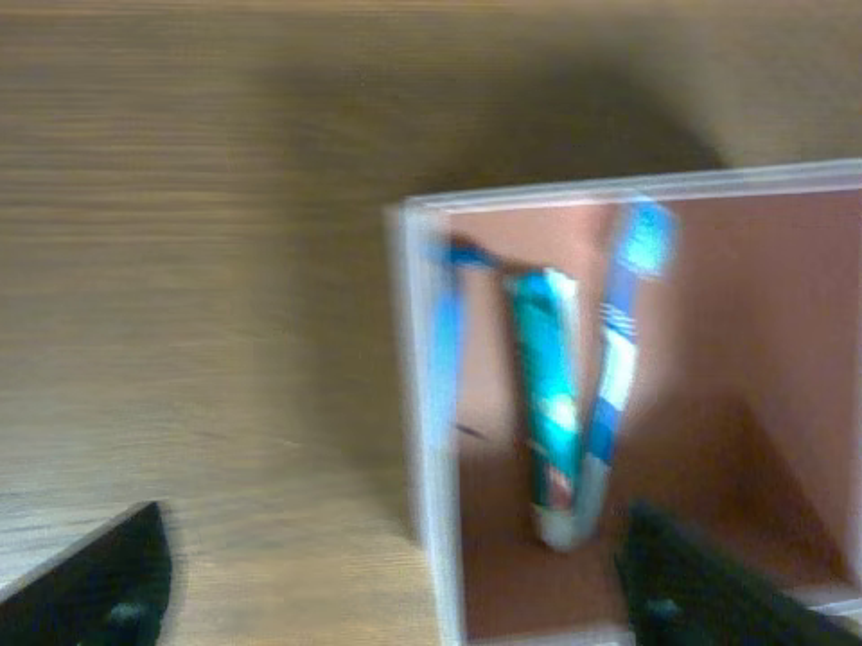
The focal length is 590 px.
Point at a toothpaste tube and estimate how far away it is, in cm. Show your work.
Pixel: (545, 293)
Opposite edges: (540, 270), (555, 547)
Size in the image = sqrt((555 - 540)^2 + (547 - 270)^2) = 277 px
Real size: about 15.0 cm
Depth = focal length * real size / size in the image = 590 * 15.0 / 277 = 31.9 cm
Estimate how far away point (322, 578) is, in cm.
32.3
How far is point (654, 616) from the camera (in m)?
0.083
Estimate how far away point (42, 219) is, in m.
0.279
